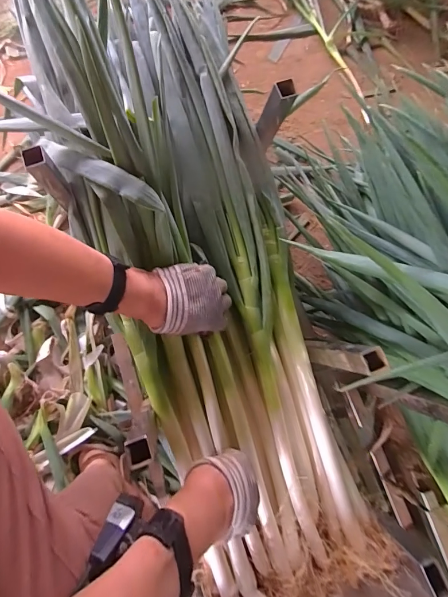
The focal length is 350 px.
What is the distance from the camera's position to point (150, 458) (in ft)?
1.301

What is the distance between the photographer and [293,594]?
50.7 cm

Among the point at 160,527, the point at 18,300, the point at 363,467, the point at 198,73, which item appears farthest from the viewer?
the point at 18,300

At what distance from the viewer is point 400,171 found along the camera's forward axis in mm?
463

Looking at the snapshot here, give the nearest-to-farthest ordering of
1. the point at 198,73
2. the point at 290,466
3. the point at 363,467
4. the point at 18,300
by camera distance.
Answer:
the point at 198,73 → the point at 290,466 → the point at 363,467 → the point at 18,300

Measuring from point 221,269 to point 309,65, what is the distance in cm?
77.4

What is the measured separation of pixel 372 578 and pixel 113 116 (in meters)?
0.623

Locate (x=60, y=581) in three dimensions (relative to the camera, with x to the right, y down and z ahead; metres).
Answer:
(-0.144, 0.229, 0.338)

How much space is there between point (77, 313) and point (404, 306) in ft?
2.050

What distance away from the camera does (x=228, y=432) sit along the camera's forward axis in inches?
20.64

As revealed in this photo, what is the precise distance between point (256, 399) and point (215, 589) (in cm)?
22.8

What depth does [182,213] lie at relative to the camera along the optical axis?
0.481m

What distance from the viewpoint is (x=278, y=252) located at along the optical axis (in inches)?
20.51

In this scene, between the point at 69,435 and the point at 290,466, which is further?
the point at 69,435

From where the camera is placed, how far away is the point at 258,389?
1.823 feet

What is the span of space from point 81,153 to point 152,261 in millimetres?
173

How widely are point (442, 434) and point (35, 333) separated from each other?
0.728m

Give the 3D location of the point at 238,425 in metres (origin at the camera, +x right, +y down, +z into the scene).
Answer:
(0.012, 0.159, 0.531)

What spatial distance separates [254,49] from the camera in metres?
0.879

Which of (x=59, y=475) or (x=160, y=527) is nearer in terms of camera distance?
(x=160, y=527)

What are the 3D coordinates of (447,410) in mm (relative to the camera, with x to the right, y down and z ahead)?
(258, 117, 493)

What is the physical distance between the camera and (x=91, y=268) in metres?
0.330

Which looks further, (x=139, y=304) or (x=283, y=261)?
(x=283, y=261)
